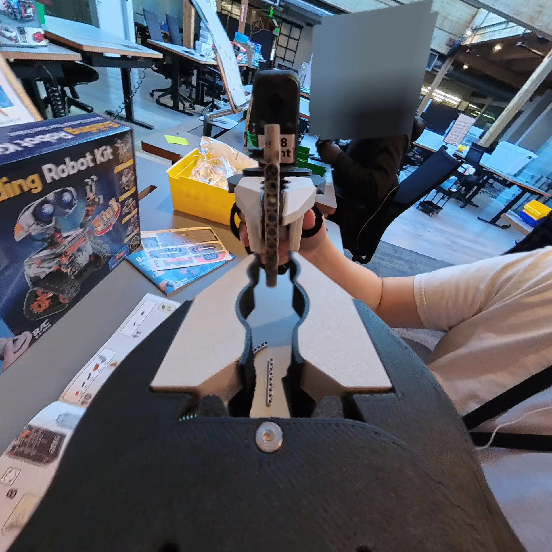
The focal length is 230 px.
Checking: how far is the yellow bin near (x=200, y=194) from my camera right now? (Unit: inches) 22.4
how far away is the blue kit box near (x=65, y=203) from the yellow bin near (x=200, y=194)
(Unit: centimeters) 32.2
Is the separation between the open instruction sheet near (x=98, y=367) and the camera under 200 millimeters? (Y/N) N
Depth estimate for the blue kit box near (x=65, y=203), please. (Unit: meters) 0.276
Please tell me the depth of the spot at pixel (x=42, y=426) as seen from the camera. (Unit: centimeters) 24.0
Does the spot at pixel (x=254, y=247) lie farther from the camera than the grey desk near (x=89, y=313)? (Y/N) N
